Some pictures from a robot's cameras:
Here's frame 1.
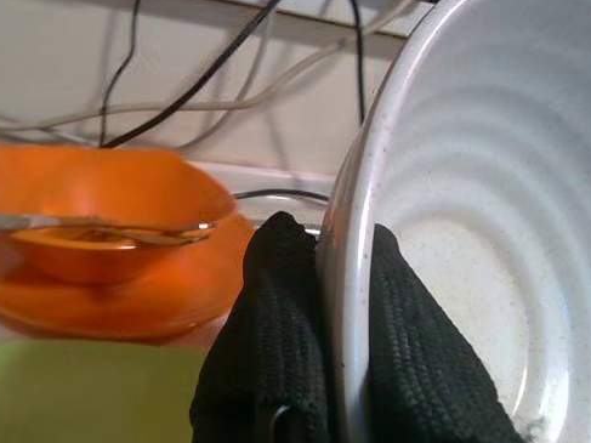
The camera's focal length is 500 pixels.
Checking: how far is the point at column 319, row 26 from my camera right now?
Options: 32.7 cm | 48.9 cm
48.9 cm
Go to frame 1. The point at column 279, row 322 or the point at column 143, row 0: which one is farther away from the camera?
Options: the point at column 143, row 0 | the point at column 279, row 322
the point at column 143, row 0
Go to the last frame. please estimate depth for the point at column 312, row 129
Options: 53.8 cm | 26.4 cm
53.8 cm
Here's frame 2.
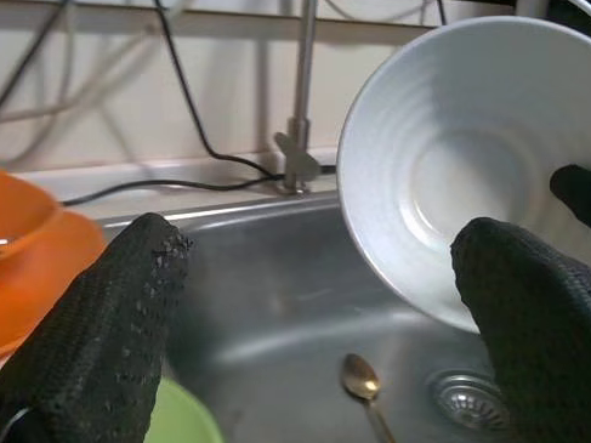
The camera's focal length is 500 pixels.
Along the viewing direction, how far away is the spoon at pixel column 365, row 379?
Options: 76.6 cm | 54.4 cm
54.4 cm
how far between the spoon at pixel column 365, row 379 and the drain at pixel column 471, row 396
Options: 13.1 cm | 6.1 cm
13.1 cm
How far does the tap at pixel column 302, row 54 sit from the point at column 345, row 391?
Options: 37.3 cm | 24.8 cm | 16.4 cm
37.3 cm
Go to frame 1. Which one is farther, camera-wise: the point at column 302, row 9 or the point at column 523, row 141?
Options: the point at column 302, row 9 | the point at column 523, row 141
the point at column 302, row 9
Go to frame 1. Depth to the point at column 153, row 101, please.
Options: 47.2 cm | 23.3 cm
47.2 cm
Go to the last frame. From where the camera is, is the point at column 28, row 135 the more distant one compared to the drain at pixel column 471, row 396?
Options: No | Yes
No
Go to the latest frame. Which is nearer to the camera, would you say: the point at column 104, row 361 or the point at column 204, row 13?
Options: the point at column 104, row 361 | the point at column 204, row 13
the point at column 104, row 361
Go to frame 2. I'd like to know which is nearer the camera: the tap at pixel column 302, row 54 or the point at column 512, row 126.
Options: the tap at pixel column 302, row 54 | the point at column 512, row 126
the point at column 512, row 126
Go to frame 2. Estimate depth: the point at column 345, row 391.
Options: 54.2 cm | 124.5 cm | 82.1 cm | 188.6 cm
54.2 cm
